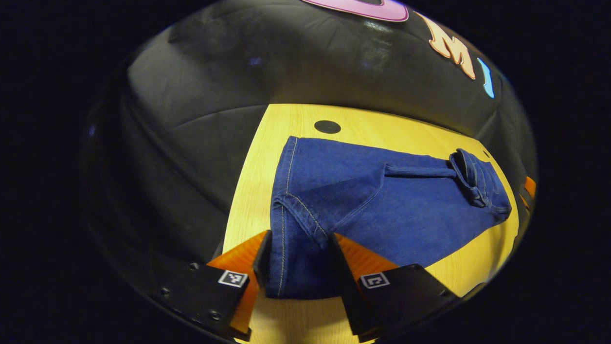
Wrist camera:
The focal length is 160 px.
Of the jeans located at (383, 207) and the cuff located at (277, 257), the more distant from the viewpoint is the jeans.
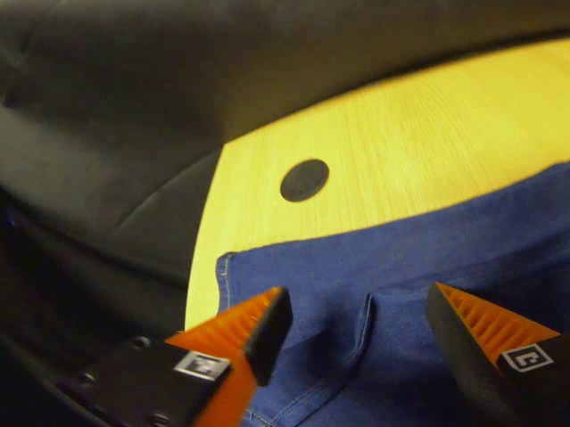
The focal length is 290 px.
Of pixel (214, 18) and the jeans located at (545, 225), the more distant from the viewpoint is pixel (214, 18).
